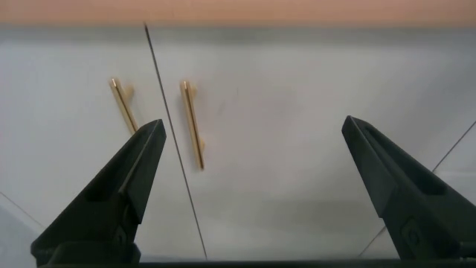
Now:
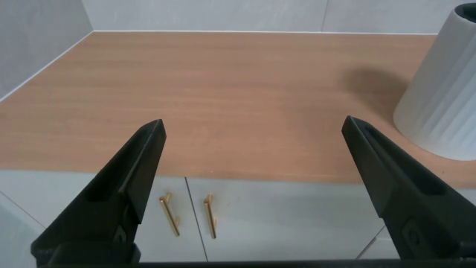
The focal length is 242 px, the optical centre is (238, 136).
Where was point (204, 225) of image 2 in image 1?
[187, 153]
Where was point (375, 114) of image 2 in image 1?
out of view
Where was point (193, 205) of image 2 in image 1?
[164, 100]
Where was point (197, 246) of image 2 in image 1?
[180, 201]
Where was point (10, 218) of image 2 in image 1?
out of view
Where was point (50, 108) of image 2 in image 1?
out of view
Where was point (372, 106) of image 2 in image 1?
out of view
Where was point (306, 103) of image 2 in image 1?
out of view
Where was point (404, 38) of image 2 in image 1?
out of view
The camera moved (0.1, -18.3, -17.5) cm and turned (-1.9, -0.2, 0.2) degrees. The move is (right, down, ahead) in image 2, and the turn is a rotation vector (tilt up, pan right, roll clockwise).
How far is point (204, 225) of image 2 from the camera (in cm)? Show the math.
Same point in image 1: (187, 153)
Lens distortion: small
Without the rotation = (187, 153) rotated by (1.9, 0.2, -0.2) degrees = (188, 145)
Shift in y = 145 - 225 = -80 px
Pixels from centre = 145 - 136 = 9 px
Depth = (focal length * move down - pixels from centre * move ahead) / shift = (242 * (-18.3) - 9 * (-17.5)) / (-80) = (-4428.6 - (-157.5)) / (-80) = -4271.1 / (-80) = 53.4 cm
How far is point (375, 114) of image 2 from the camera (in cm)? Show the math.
Same point in image 1: out of view, so can't triangulate
Depth by eye: about 48.0 cm
